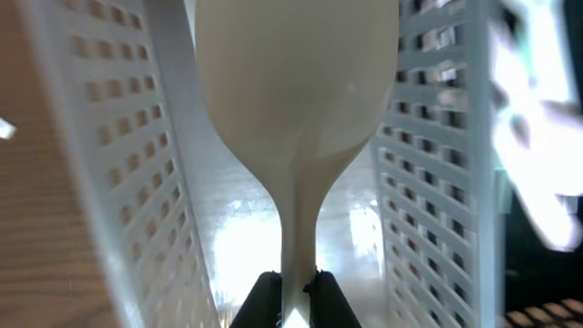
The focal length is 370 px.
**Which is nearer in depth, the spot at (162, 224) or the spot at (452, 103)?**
The closer one is the spot at (452, 103).

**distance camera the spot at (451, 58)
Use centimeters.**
About 12.6 centimetres from the camera.

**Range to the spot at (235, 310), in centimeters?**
The spot at (235, 310) sits about 22.0 centimetres away.

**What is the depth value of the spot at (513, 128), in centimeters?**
Maybe 20.1 centimetres.

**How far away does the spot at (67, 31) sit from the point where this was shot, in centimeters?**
I'd estimate 10.1 centimetres.

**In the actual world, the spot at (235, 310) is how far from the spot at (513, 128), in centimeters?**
Roughly 18.7 centimetres.

